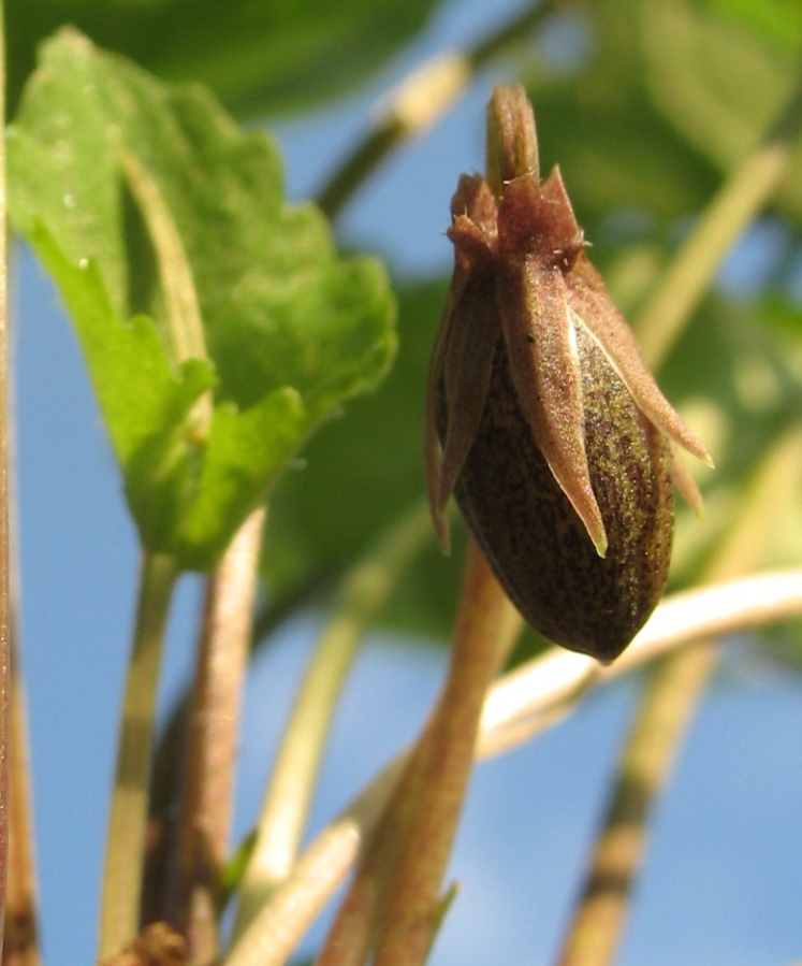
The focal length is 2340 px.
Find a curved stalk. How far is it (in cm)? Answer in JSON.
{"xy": [134, 761], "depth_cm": 5.2}
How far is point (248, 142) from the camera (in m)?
0.063
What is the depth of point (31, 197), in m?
0.058
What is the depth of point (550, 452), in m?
0.047
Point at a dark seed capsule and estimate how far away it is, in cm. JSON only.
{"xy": [550, 520], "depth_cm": 4.7}
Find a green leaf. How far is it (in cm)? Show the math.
Position in the image: (228, 275)
Edges: (69, 30), (271, 481)
Apparent size = sqrt((271 - 69)^2 + (481 - 30)^2) = 494 px
True size ≈ 1.3 cm
Distance = focal length * true size / apparent size = 2340 * 1.3 / 494 = 6.2 cm
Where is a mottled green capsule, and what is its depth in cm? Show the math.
Position in the image: (550, 411)
Edges: (494, 92), (601, 660)
Apparent size = sqrt((601 - 494)^2 + (660 - 92)^2) = 578 px
True size ≈ 1.2 cm
Distance = focal length * true size / apparent size = 2340 * 1.2 / 578 = 4.9 cm
